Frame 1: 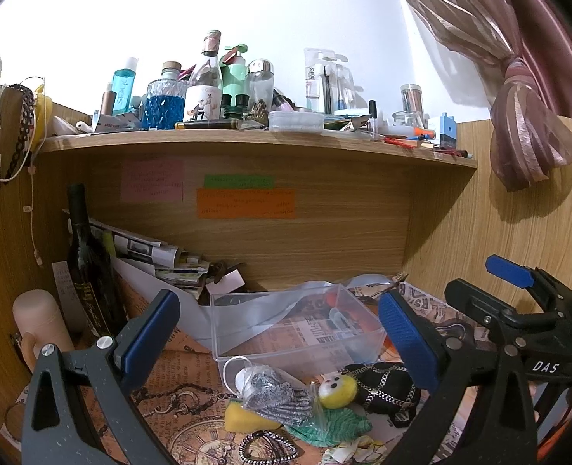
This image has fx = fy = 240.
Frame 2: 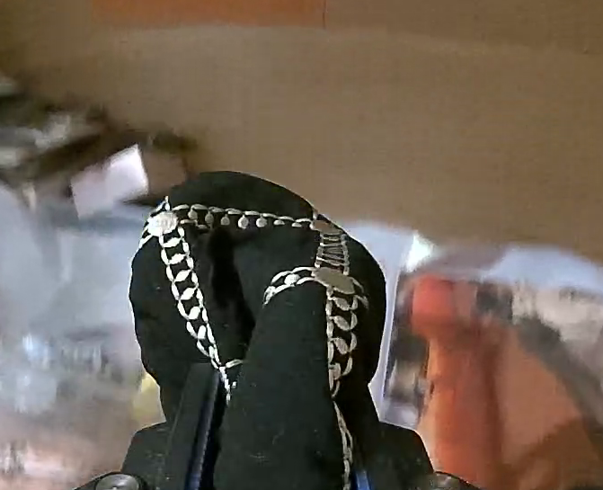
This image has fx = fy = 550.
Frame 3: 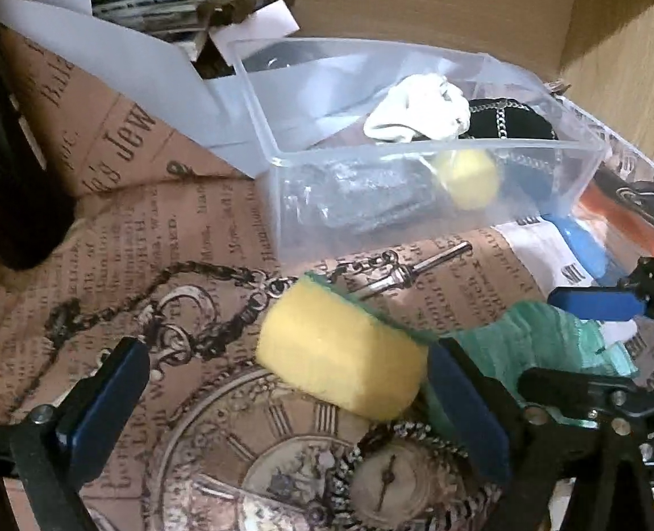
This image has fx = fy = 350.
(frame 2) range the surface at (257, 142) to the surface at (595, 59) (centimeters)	26.7
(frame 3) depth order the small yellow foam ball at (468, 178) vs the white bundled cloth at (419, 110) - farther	white bundled cloth
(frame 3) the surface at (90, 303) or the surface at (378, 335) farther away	surface at (90, 303)
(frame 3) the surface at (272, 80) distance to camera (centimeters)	24.7
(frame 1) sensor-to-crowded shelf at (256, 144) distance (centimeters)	27.4
